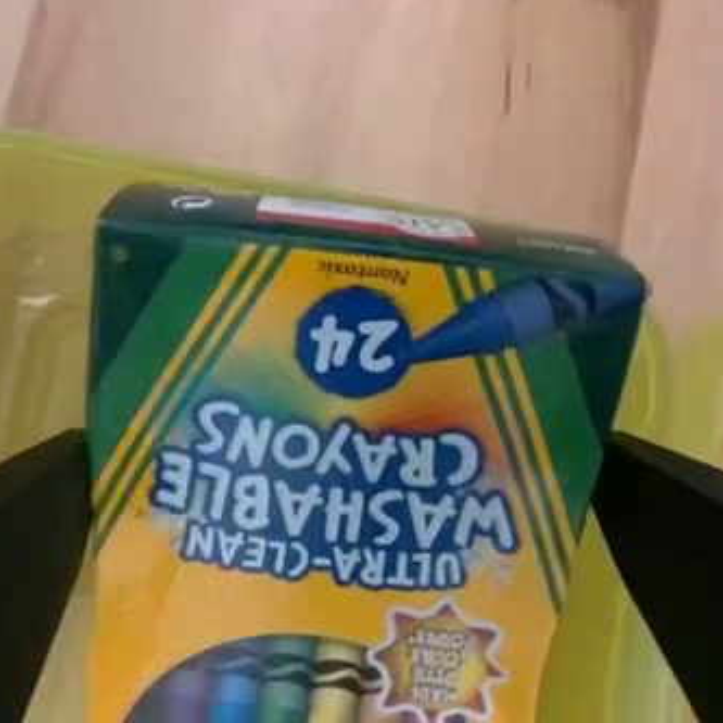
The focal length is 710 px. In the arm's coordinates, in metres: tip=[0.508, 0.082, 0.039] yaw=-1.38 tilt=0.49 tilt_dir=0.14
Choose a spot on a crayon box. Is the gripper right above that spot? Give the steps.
Crayon box: pixel (344, 493)
Where the gripper would land: (352, 456)
Offset right in the image ≈ -0.002 m
Offset up in the image ≈ -0.006 m
Image right, in the arm's axes = (cos(yaw), sin(yaw)) = (cos(-1.38), sin(-1.38)) = (0.190, -0.982)
Image up, in the arm's axes = (-sin(yaw), cos(yaw)) = (0.982, 0.190)
Move = offset right * image right + offset up * image up = -0.002 * (0.190, -0.982) + (-0.006) * (0.982, 0.190) = (-0.006, 0.001) m
Goal = tip + move = (0.508, 0.082) + (-0.006, 0.001) = (0.502, 0.083) m
Distance to move = sqrt((-0.006)^2 + 0.001^2) = 0.006 m
Lined up (within 0.02 m)? 0.006 < 0.02, so yes
